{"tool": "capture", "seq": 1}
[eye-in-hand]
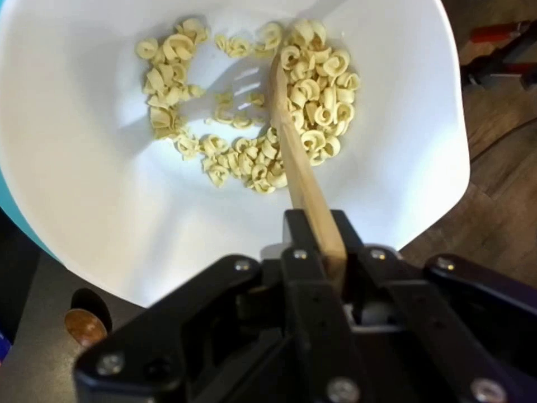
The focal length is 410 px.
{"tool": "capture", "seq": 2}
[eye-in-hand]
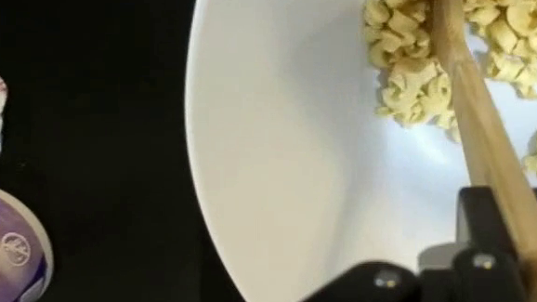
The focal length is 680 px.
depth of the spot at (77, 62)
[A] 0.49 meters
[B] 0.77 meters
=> A
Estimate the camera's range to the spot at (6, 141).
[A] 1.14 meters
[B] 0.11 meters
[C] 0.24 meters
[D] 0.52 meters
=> D
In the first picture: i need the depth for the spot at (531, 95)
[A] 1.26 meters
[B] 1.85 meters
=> A
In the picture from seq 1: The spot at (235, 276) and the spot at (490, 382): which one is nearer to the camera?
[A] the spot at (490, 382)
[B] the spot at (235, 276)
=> A
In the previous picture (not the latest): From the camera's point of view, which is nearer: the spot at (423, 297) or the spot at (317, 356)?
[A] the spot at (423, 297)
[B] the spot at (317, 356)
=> B
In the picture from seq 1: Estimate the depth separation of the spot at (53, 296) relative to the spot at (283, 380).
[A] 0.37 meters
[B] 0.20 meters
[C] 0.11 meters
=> A
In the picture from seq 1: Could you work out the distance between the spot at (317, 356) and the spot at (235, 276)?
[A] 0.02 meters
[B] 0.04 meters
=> B
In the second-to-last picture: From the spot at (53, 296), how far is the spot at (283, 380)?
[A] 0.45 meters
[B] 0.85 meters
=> A
